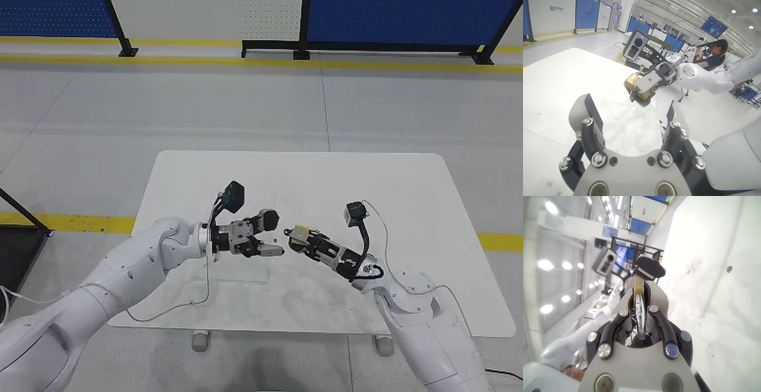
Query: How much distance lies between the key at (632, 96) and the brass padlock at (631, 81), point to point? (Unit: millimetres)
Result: 25 mm.
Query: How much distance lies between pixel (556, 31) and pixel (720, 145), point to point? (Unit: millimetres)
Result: 3458 mm.
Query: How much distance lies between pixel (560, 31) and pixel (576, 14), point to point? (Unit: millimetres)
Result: 783 mm.
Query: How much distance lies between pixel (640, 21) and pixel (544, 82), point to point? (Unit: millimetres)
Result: 5722 mm.
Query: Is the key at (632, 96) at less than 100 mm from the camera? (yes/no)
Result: No.
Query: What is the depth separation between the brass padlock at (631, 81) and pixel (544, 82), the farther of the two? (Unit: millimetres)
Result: 159 mm.
